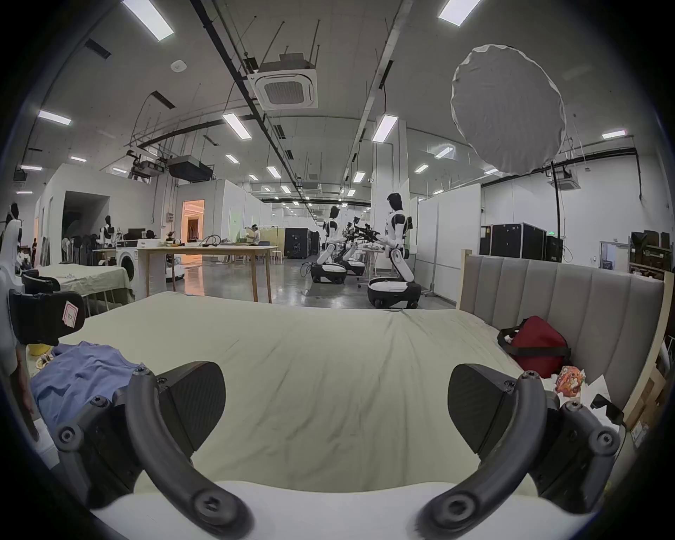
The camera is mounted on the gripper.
Along the camera's viewing axis, the spot at pixel (x=330, y=190) is 8.63 meters out.
The camera sees the spot at pixel (x=240, y=192) at a depth of 7.14 meters.
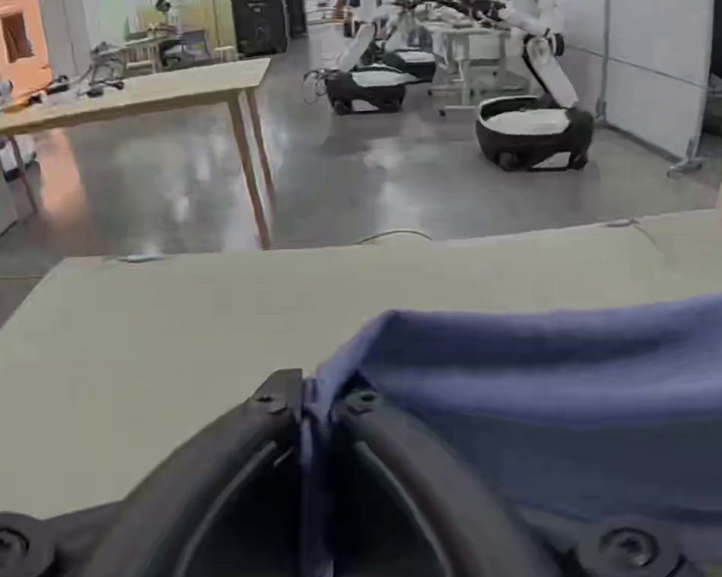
Along the camera's viewing axis, the olive-covered bed at (x=181, y=343) is 0.79 meters out.
The camera sees the spot at pixel (x=357, y=220) at a depth of 2.10 meters.
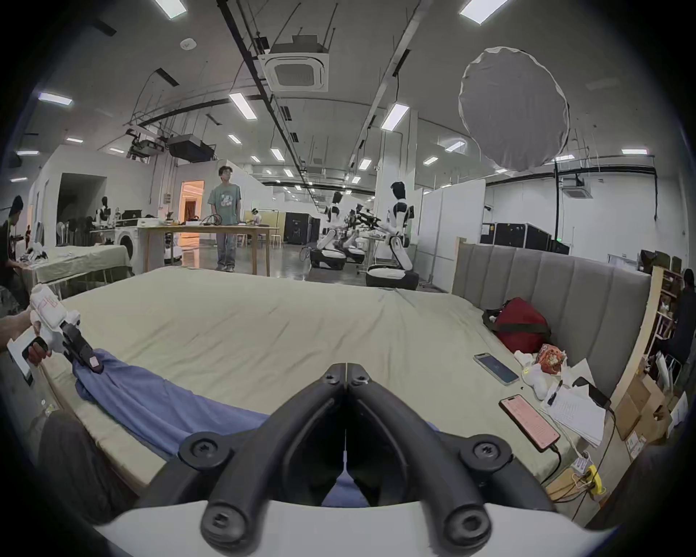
Along the camera's viewing axis, the red bag at (x=519, y=327) is 0.52 meters out.
The camera sees the spot at pixel (x=181, y=218) at a depth of 5.70 meters.
